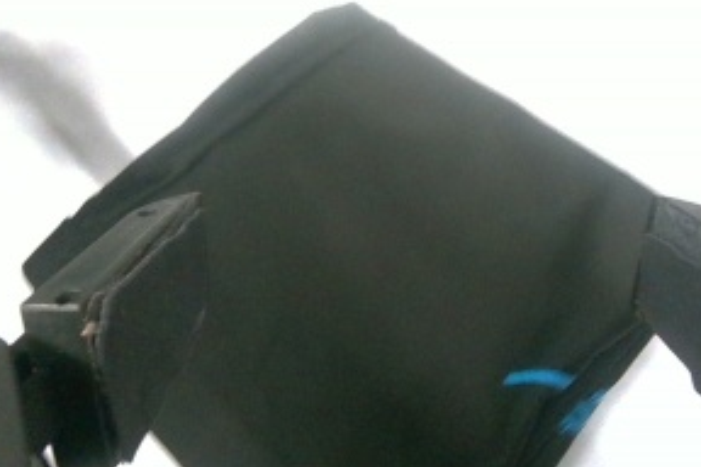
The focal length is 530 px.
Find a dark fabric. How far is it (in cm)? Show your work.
Pixel: (427, 232)
Opposite edges: (180, 458), (555, 132)
Size in the image = √((555 - 180)² + (458 - 132)²) = 497 px
Physical size ≈ 19.3 cm
Depth = focal length × physical size / size in the image = 530 × 19.3 / 497 = 20.6 cm
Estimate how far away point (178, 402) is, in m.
0.185
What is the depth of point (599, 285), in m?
0.187
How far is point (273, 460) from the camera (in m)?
0.173
